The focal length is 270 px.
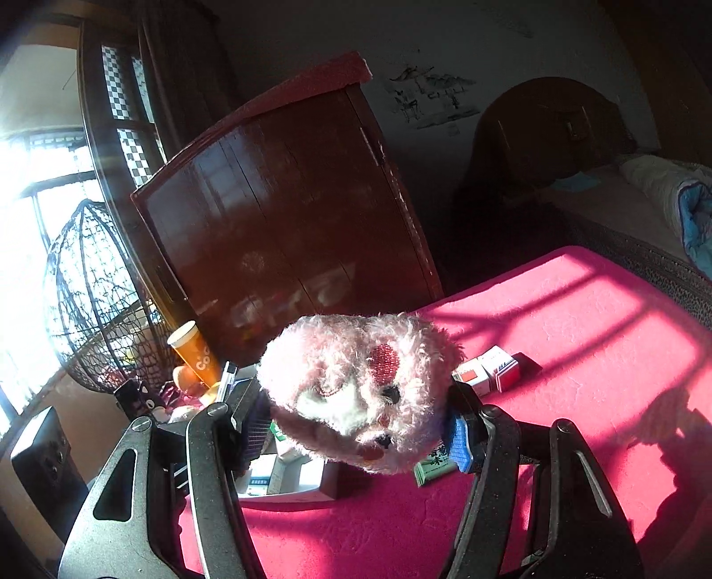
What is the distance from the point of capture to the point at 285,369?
9.3 centimetres

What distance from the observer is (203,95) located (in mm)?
823

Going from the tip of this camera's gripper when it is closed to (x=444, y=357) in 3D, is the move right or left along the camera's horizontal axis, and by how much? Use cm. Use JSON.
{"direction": "right", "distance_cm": 3.0}

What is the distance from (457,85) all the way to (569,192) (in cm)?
102.7

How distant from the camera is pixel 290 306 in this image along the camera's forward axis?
22.97 inches

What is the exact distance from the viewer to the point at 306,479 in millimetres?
302

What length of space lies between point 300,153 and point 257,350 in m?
0.463

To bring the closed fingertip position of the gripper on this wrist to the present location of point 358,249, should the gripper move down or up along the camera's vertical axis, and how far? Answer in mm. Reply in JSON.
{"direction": "up", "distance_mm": 116}

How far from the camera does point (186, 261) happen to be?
551 mm

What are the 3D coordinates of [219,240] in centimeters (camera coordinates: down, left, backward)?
(-10.7, 28.4, -52.8)

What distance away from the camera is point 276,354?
0.097 m

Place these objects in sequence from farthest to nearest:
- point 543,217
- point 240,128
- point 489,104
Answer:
point 489,104, point 543,217, point 240,128

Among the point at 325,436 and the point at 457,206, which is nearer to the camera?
the point at 325,436

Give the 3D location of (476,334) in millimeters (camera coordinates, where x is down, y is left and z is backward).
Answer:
(72, -203, -414)

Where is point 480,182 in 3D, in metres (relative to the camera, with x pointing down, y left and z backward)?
(-0.728, -0.864, -1.605)

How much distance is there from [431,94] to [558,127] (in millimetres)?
991

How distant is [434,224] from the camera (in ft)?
5.790

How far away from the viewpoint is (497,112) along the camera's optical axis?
1382 millimetres

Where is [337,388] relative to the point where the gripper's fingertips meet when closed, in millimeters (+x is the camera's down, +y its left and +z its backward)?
(-4, 6, 42)

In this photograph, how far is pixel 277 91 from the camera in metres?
0.384

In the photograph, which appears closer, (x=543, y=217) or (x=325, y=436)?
(x=325, y=436)

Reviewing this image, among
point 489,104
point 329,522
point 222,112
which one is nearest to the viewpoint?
point 329,522

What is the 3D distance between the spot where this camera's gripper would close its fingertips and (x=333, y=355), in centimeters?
4.3

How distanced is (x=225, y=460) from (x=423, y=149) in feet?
6.190

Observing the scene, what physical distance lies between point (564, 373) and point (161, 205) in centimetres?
80.3

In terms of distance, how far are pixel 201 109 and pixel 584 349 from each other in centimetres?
132.7
